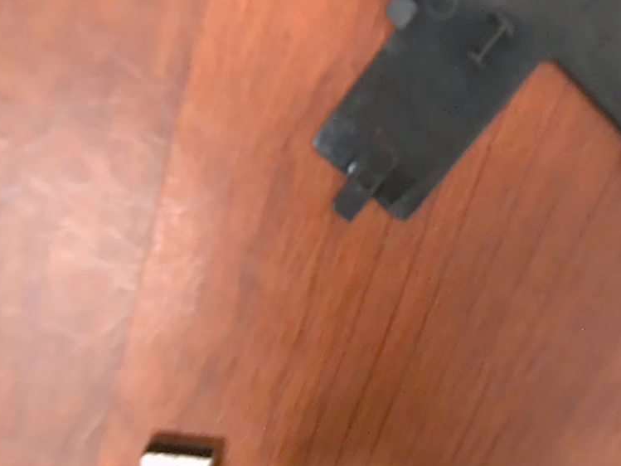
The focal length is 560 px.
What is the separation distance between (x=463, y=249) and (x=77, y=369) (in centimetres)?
6.8

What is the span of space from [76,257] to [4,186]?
14 mm

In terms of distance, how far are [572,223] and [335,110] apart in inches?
1.67

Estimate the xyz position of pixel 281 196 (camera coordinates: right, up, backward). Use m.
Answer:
(-0.004, 0.005, -0.089)

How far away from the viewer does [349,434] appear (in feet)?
0.331

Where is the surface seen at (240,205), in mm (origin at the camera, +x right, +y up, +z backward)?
(-10, 4, -90)

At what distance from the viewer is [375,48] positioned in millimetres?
82

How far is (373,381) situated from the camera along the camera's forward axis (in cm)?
9.7

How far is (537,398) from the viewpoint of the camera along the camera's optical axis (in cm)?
9.7

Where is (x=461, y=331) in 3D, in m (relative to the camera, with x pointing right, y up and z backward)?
(0.027, -0.016, -0.094)

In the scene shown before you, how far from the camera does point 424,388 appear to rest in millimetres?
97

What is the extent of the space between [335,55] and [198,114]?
22 mm

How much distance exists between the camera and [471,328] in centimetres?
9.4

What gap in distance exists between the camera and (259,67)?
8.4 cm

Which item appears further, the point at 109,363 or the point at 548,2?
the point at 109,363

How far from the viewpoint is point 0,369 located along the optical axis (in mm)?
101

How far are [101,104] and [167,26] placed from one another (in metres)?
0.015

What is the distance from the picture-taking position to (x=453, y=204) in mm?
88

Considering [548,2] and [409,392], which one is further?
[409,392]
